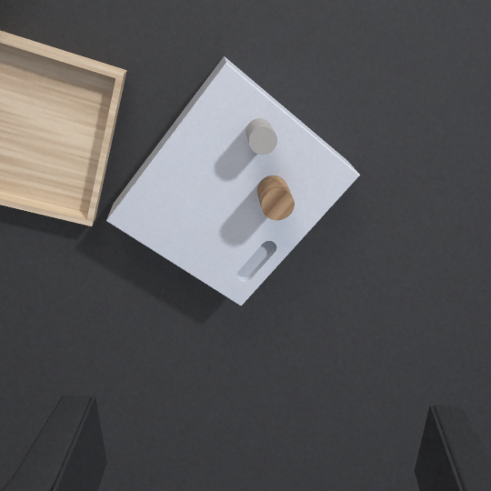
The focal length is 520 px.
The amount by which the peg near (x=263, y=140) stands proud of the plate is 0.019 metres.
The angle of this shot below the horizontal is 63 deg.
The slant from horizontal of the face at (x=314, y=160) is 0 deg.
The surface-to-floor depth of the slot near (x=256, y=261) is 0.006 metres.
